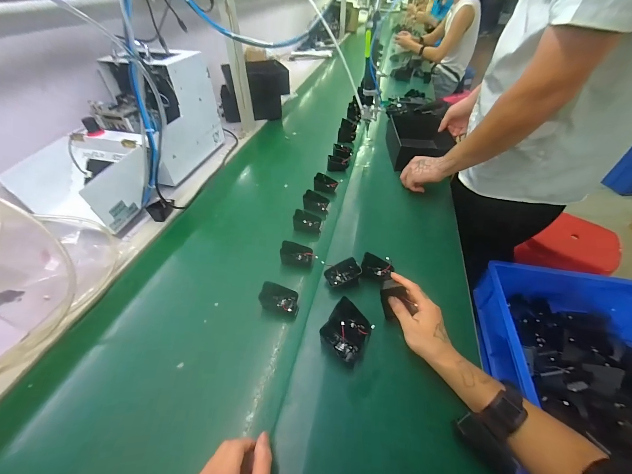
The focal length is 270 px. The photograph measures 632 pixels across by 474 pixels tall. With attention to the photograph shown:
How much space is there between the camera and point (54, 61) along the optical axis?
61.3cm

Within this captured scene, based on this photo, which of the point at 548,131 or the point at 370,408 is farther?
the point at 548,131

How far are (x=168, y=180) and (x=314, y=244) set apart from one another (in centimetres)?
44.9

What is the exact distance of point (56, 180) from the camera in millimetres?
642

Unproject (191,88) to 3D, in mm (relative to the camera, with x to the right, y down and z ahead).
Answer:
(-346, -414, 745)

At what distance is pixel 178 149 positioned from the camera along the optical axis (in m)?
0.732

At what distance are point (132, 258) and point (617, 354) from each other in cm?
110.8

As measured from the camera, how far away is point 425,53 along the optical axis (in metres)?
1.742

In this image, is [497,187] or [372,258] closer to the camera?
[372,258]

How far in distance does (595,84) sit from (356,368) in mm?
615

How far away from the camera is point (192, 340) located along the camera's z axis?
495mm

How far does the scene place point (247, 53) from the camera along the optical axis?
1.328m

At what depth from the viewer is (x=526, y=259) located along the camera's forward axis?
1.076 m

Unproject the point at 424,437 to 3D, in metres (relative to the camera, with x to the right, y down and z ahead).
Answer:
(0.151, 0.279, 0.372)

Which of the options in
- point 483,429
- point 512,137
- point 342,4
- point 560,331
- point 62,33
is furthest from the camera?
point 342,4

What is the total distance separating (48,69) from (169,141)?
0.278 metres

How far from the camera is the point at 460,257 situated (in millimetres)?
593

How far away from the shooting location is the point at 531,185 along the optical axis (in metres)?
0.577

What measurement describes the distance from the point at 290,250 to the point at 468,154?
1.444ft

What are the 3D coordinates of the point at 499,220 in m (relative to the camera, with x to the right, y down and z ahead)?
(0.496, -0.045, 0.725)

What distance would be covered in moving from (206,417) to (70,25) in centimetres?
88.7

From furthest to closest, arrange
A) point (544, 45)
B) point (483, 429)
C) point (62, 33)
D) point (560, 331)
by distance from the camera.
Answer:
point (560, 331), point (62, 33), point (544, 45), point (483, 429)

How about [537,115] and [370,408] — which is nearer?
[370,408]
